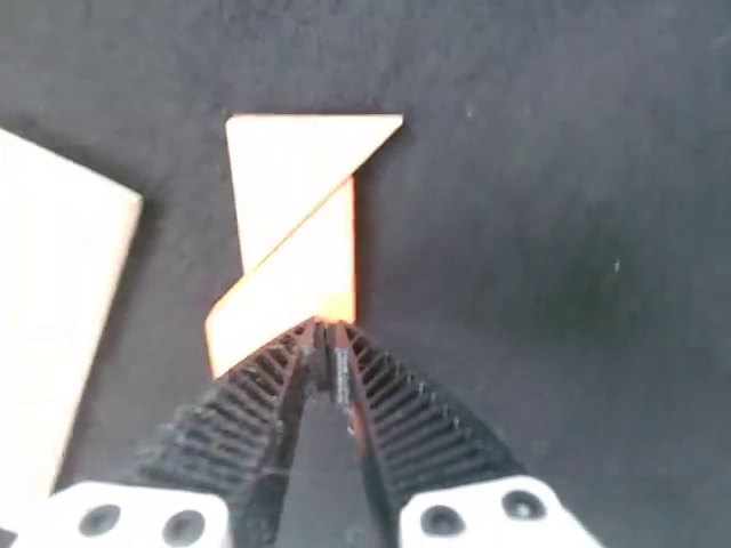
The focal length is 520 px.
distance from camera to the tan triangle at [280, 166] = 0.112m.
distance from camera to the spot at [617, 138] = 0.113m.
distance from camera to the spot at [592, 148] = 0.114m.
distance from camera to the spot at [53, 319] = 0.139m.
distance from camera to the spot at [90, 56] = 0.111m.
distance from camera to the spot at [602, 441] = 0.150m.
